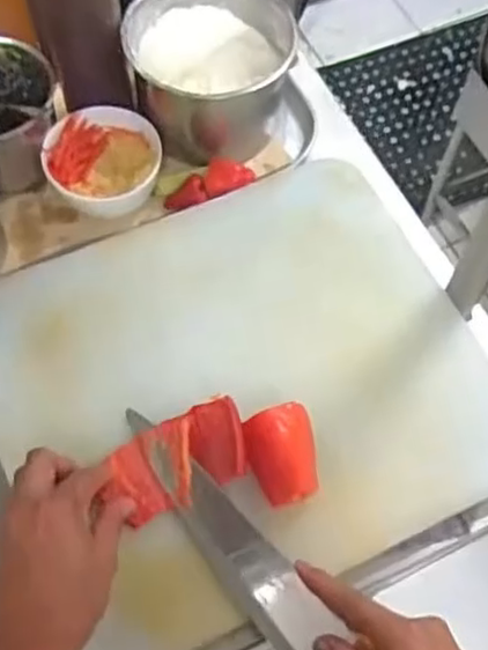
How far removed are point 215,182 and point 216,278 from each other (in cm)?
10.0

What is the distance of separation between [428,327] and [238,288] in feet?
0.540

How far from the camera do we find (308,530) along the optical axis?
1.797 feet

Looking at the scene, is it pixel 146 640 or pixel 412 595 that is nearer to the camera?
pixel 146 640

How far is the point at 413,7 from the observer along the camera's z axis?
6.589ft

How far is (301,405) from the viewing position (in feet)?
1.890

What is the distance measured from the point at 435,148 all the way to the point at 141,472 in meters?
1.463

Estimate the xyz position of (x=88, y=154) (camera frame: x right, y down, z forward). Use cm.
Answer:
(-14.5, -15.9, 71.7)

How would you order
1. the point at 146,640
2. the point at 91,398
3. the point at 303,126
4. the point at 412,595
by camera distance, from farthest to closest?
1. the point at 412,595
2. the point at 303,126
3. the point at 91,398
4. the point at 146,640

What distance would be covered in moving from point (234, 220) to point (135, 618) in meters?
0.347

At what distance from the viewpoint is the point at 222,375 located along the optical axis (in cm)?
61.6

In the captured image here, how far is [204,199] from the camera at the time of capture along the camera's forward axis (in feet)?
2.312

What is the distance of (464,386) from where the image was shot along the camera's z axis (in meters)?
0.617

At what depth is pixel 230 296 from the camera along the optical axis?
25.56 inches

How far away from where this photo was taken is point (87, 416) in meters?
0.593

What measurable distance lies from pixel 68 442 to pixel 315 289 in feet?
0.787

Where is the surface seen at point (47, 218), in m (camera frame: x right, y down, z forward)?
(-0.182, -0.099, 0.710)

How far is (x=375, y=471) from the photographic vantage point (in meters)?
0.569

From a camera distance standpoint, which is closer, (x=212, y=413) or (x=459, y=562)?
(x=212, y=413)

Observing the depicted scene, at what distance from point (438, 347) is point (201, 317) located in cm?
20.1

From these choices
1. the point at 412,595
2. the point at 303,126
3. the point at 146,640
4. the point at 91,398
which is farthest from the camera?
the point at 412,595

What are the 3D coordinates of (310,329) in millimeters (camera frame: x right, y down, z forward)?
(56, 4, 633)
